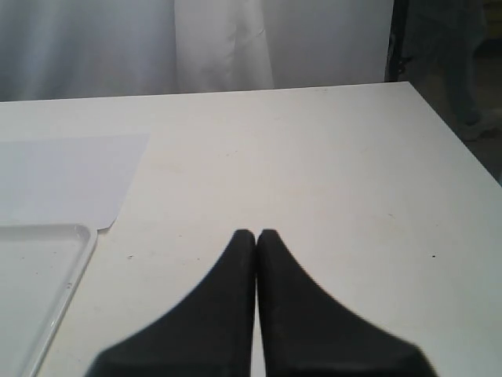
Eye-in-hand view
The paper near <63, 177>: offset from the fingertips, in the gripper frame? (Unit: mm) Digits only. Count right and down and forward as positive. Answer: -227, 100, 350
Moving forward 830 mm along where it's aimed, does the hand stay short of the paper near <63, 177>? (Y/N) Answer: N
